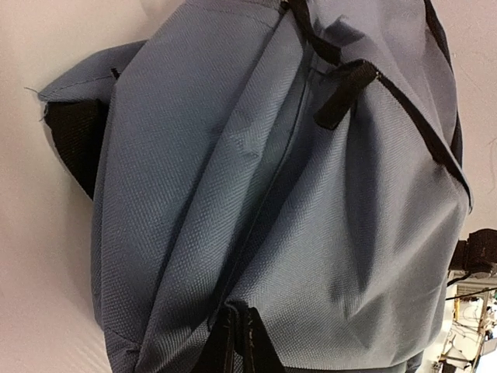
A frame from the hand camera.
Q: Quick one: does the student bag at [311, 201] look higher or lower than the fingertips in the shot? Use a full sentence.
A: The student bag at [311, 201] is higher in the shot.
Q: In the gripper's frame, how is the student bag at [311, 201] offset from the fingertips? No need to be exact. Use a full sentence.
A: Move the gripper 3 cm to the right, 4 cm up and 3 cm forward.
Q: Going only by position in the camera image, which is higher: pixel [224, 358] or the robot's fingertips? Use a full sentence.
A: The robot's fingertips are higher in the camera image.
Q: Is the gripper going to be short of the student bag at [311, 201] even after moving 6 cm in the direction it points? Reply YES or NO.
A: NO
